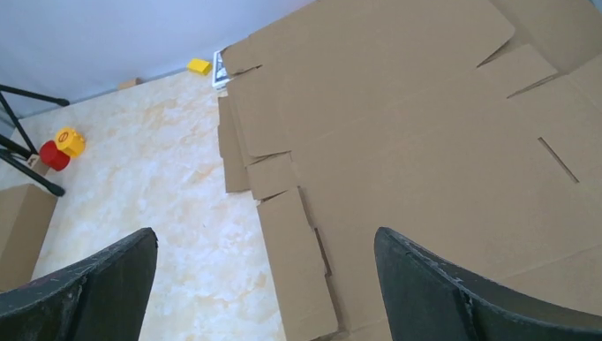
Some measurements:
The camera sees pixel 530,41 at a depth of 19.3 in.
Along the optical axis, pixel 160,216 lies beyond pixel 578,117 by 5.9 in.
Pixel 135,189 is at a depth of 24.2 in.
